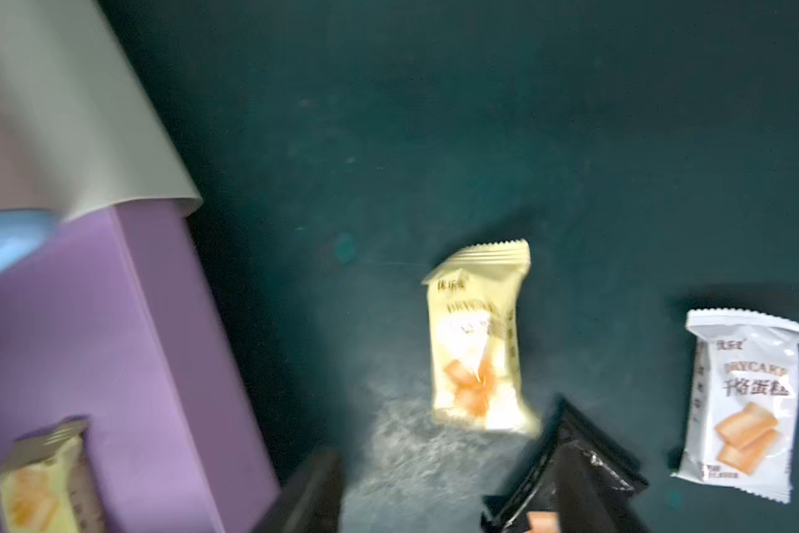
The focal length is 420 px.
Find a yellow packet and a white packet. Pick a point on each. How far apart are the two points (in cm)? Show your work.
Yellow packet: pixel (473, 285), depth ≈ 19.0 cm
White packet: pixel (746, 393), depth ≈ 20.3 cm
Offset in the image plane ≈ 14.3 cm
Depth offset = 20.3 - 19.0 = 1.3 cm
Straight-line distance = √(offset in the image plane² + depth offset²) = √(14.3² + 1.3²) = 14.4 cm
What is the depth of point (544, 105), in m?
0.213
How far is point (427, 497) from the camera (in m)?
0.232
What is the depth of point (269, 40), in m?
0.224
